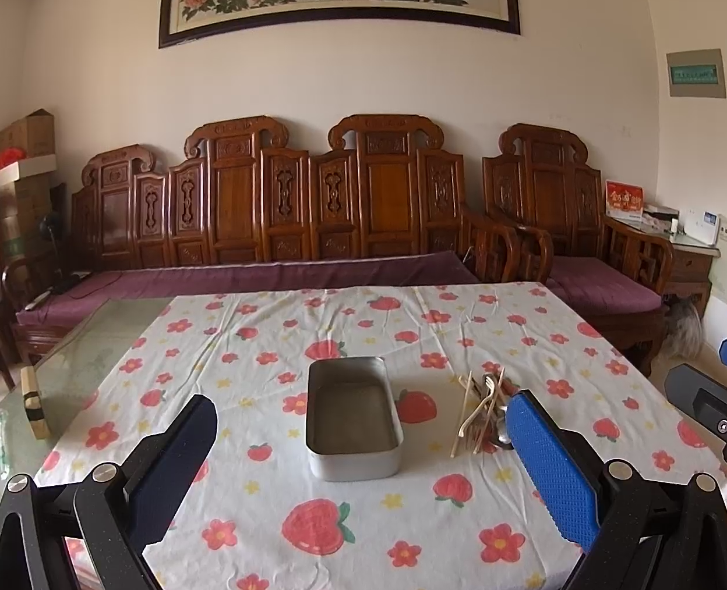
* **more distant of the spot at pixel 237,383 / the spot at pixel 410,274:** spot at pixel 410,274
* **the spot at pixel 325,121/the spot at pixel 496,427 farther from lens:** spot at pixel 325,121
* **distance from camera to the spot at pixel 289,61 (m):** 1.4
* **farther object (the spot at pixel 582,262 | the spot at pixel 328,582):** spot at pixel 582,262
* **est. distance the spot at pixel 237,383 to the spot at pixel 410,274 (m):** 0.9
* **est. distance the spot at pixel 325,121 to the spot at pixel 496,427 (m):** 1.5
